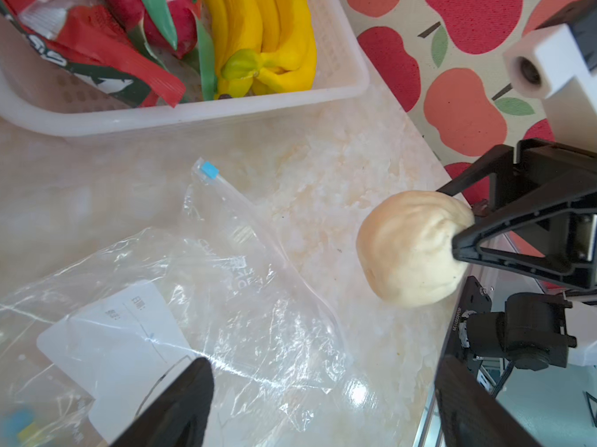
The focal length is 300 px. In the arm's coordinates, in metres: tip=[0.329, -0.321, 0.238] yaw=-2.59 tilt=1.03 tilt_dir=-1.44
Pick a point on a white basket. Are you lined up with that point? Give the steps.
White basket: pixel (16, 91)
Where the gripper would land, going straight down: (185, 355)
Offset right in the image: about -0.138 m
Offset up in the image: about 0.135 m
Image right, in the arm's axes = (cos(yaw), sin(yaw)) = (cos(-2.59), sin(-2.59)) = (-0.852, -0.524)
Image up, in the arm's axes = (-sin(yaw), cos(yaw)) = (0.524, -0.852)
Move = offset right * image right + offset up * image up = -0.138 * (-0.852, -0.524) + 0.135 * (0.524, -0.852) = (0.188, -0.043) m
Target = tip + move = (0.329, -0.321) + (0.188, -0.043) = (0.517, -0.364) m
Distance to move = sqrt(0.188^2 + (-0.043)^2) = 0.193 m
Lined up (within 0.02 m)? 0.193 >= 0.02, so no
